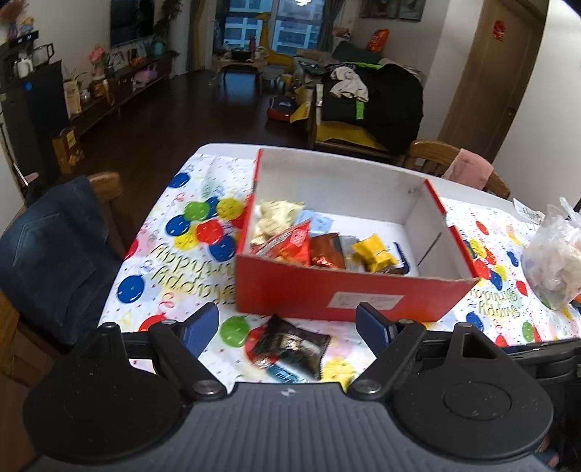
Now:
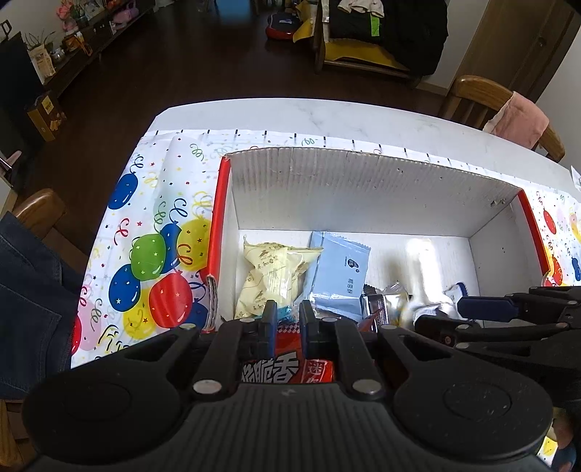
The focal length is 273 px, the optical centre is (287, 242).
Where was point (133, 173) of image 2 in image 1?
[186, 173]
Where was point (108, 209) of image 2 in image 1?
[168, 187]
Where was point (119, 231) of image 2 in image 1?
[176, 199]
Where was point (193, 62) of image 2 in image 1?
[202, 132]
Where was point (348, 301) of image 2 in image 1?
[319, 233]
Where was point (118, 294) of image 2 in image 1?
[172, 228]
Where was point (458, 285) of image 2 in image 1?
[394, 244]
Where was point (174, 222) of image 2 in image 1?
[215, 197]
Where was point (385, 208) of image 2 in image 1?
[340, 192]
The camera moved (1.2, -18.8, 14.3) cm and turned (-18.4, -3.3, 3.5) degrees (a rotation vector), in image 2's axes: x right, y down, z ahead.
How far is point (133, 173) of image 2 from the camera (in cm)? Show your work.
Match in image 1: (186, 173)
Lens distortion: too large to triangulate
Depth ≈ 29.6 cm
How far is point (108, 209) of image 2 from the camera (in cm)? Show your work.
Match in image 1: (168, 187)
Lens distortion: too large to triangulate
Depth ≈ 27.3 cm
